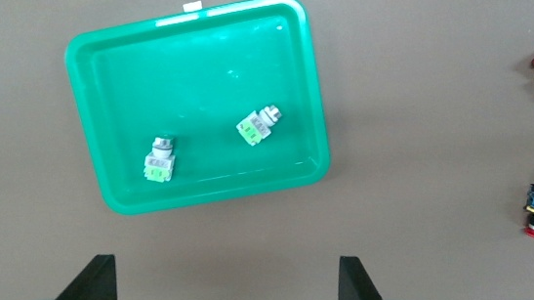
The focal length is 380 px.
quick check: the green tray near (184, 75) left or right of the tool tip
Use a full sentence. Horizontally, the green tray near (184, 75) is offset from the gripper to the left.
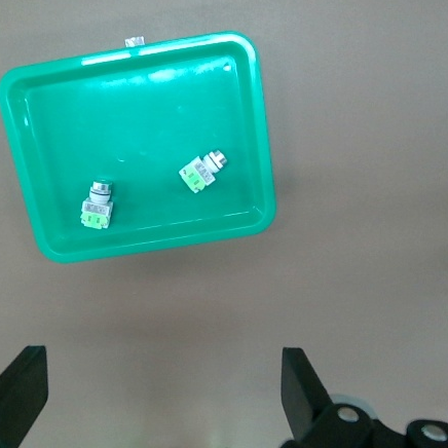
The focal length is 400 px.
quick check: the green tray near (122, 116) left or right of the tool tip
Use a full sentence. Horizontally, the green tray near (122, 116) is offset from the gripper to the left.
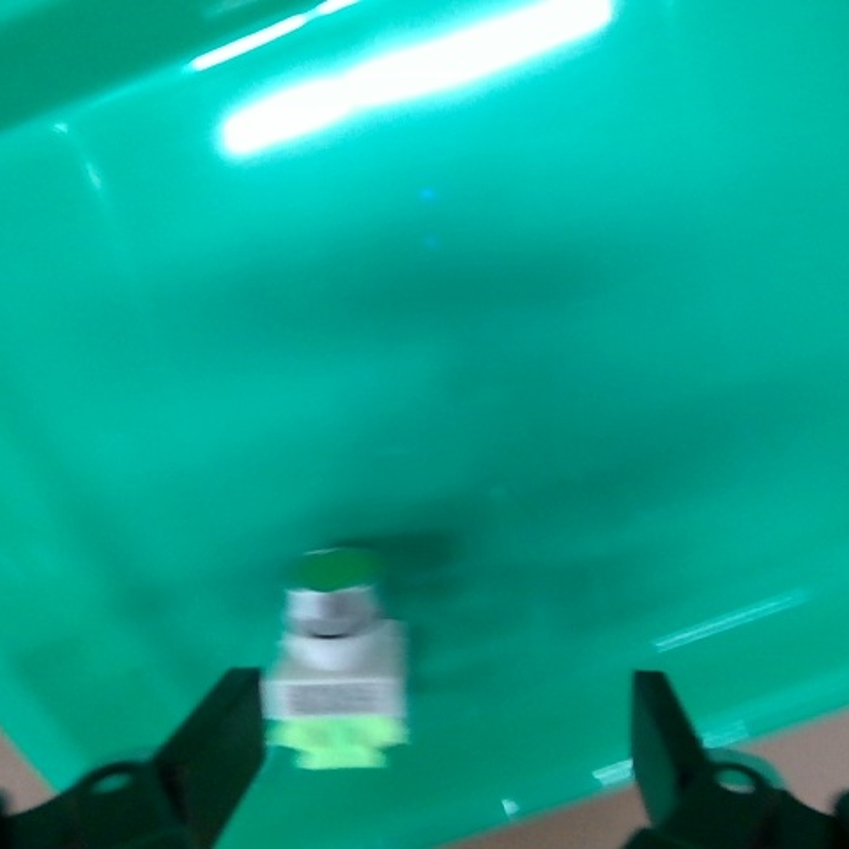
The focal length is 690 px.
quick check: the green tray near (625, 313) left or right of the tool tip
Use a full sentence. Horizontally, the green tray near (625, 313) is offset from the gripper to the right.
